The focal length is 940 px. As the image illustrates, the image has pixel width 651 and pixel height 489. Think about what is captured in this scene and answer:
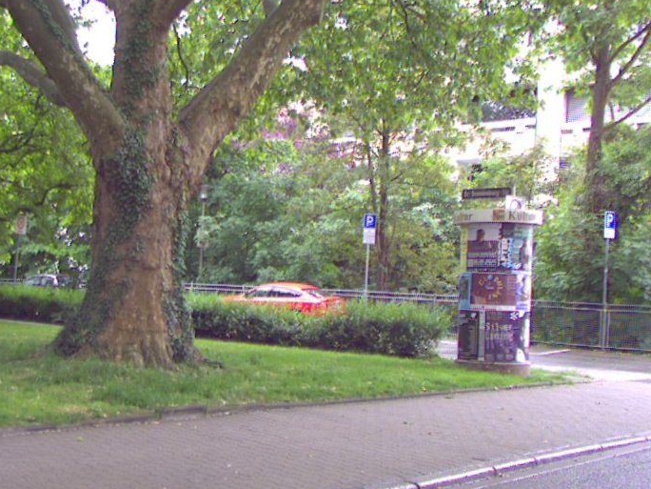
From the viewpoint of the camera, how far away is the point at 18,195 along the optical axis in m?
29.7

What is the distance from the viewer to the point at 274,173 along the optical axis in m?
38.0

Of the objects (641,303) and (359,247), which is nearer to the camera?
(641,303)

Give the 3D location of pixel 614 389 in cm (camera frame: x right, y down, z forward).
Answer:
(442, 222, 1620)

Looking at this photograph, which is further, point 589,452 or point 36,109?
point 36,109

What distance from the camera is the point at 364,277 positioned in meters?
34.2

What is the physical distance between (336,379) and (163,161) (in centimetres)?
363

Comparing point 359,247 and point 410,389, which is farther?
point 359,247

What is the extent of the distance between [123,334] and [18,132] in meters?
14.8

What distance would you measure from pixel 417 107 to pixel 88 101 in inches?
554

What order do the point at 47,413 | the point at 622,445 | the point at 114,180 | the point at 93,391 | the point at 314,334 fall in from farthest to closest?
1. the point at 314,334
2. the point at 114,180
3. the point at 622,445
4. the point at 93,391
5. the point at 47,413

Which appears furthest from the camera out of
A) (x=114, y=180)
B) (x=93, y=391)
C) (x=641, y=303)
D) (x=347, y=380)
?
(x=641, y=303)

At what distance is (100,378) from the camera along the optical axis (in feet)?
35.2

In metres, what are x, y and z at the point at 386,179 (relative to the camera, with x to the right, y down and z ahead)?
(1.81, -1.97, 31.74)

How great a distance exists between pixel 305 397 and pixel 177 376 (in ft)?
5.25

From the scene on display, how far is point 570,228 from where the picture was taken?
91.8 ft

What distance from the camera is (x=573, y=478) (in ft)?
29.0

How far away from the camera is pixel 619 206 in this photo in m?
28.1

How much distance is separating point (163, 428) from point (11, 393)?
1.71m

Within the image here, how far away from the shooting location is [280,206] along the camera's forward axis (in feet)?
130

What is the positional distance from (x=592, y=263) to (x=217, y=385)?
18.4m

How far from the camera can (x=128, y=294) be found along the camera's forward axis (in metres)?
12.0

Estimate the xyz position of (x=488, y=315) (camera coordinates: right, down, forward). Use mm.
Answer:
(2713, 1189, 17325)
